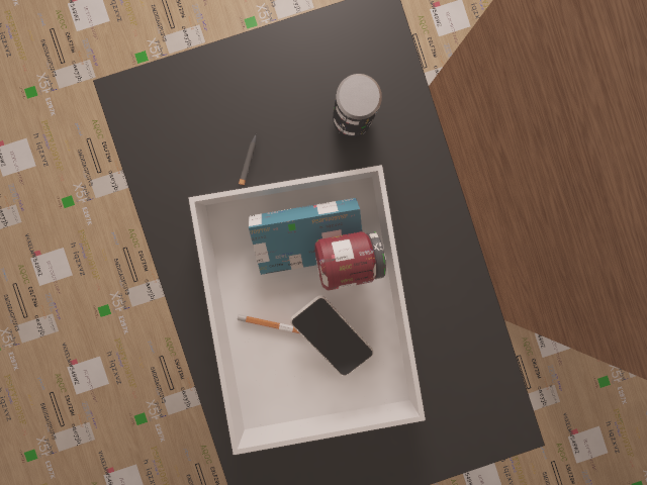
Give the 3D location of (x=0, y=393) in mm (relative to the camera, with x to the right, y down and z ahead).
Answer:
(-1117, 523, 1565)

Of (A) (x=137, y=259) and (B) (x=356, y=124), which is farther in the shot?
(A) (x=137, y=259)

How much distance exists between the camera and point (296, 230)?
696 mm

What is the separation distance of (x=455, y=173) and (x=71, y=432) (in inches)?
61.71

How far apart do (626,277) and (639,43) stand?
1.393ft

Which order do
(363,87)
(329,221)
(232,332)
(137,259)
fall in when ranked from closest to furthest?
(363,87) → (329,221) → (232,332) → (137,259)

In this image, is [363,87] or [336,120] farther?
[336,120]

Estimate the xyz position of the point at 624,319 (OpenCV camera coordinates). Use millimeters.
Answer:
(605, 156, 911)

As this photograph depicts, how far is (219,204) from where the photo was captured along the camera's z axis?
76.2cm

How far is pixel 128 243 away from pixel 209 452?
783mm

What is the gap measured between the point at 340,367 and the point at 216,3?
138.2 centimetres

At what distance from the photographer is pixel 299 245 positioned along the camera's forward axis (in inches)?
27.98

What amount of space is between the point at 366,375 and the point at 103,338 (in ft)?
3.82

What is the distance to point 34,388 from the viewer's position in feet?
5.14

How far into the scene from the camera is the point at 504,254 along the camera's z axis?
4.552 feet

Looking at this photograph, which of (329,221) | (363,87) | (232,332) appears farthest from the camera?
(232,332)

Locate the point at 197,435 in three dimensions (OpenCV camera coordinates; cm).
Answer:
(-44.0, 67.6, 158.1)

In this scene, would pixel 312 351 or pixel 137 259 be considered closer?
pixel 312 351

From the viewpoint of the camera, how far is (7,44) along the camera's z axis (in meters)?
1.56

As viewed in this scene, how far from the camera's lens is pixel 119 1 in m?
1.57

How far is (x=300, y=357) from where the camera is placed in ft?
2.52

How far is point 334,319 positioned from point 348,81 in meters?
0.36

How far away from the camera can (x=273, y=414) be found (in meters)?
0.77
